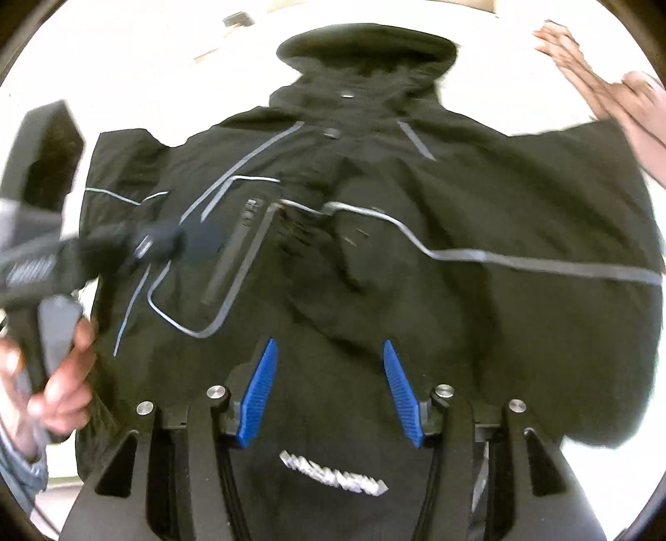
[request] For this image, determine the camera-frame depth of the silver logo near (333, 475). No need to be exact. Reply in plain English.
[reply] 13 centimetres from the camera.
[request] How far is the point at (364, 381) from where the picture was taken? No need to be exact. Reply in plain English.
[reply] I'd estimate 16 centimetres.
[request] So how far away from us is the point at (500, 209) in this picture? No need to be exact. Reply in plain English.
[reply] About 18 centimetres from the camera.
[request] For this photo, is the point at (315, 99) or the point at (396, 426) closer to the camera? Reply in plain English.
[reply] The nearer one is the point at (396, 426).
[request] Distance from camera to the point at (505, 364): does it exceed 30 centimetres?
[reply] No
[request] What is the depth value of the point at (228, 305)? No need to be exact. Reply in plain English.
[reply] The camera is 19 centimetres from the point at (228, 305).
